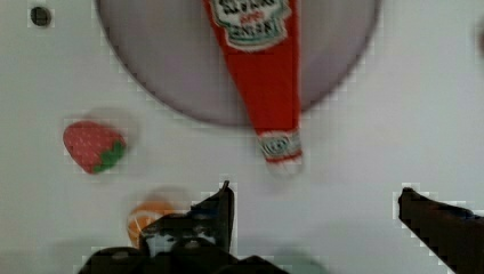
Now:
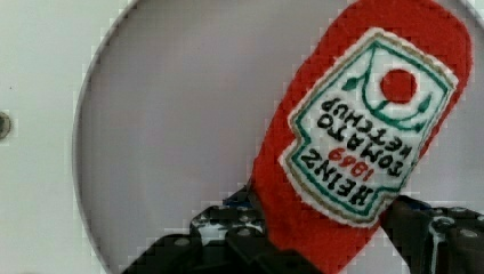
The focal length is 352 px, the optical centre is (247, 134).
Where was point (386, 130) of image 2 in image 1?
out of view
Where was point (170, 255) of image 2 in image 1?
on the gripper
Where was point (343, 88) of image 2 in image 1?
out of view
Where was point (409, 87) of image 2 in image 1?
out of view
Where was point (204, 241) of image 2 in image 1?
on the gripper
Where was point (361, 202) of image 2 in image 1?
moved
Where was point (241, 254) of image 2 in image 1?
on the gripper
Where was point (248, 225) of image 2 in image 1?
on the gripper
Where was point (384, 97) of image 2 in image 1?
out of view
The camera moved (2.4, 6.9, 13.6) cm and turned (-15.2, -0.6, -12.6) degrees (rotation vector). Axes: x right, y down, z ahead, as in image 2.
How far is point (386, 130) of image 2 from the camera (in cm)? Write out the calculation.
Match in image 1: out of view, so can't triangulate
Estimated depth ≈ 12.6 cm
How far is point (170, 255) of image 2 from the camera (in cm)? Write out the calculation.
Match in image 1: it moves with the camera, so can't triangulate
Estimated depth ≈ 9.5 cm
